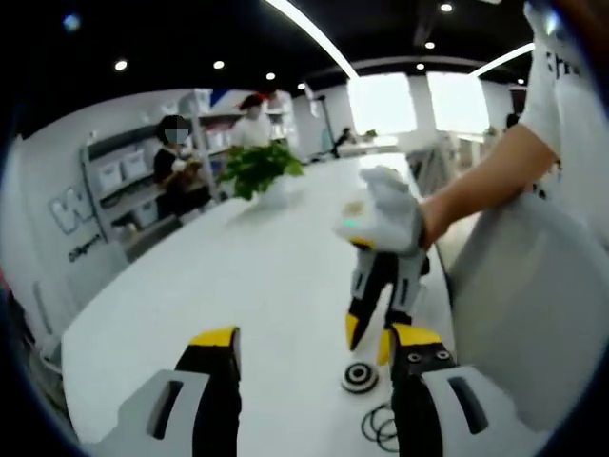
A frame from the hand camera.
The potted plant at x=259, y=169 is at a depth of 0.750 metres.
The wheel at x=360, y=376 lies at roughly 0.177 metres from the camera.
The real-world distance between the wheel at x=360, y=376 and the potted plant at x=259, y=169 is approximately 0.748 metres.
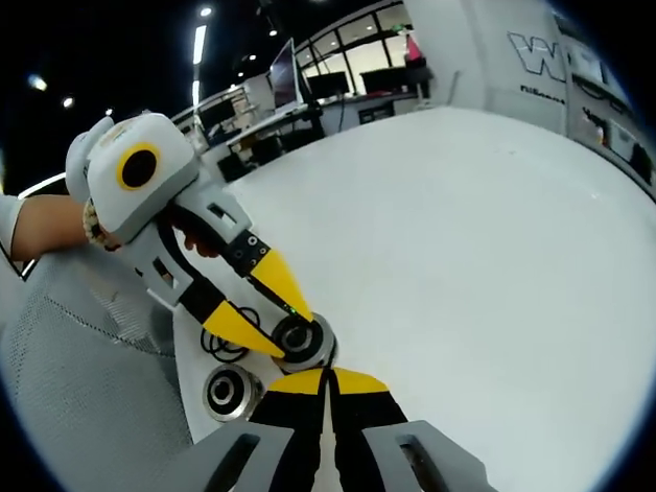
The bench at x=462, y=256 is at a depth of 0.159 metres.
The wheel at x=302, y=342 lies at roughly 0.120 metres from the camera.
The real-world distance between the wheel at x=302, y=342 and the bench at x=462, y=256 is approximately 0.141 metres.
